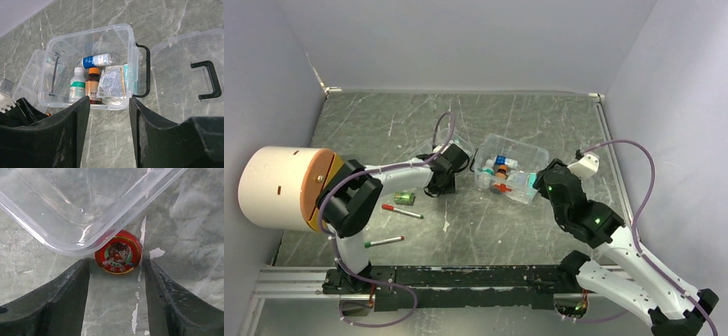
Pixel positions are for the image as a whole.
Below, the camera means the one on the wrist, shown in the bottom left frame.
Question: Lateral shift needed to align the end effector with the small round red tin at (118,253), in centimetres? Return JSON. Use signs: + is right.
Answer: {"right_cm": -0.6}

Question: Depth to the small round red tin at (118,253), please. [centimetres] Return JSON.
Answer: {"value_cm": 14.5}

